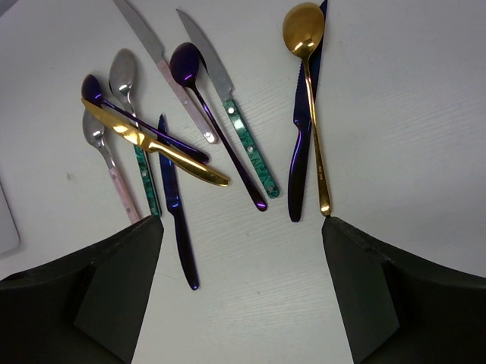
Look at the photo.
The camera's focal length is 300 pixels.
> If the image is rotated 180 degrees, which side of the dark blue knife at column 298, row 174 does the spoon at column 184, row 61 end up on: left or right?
right
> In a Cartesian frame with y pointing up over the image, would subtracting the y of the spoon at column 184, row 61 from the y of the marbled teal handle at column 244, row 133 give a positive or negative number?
negative
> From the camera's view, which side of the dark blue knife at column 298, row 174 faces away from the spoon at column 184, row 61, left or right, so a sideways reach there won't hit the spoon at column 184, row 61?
right
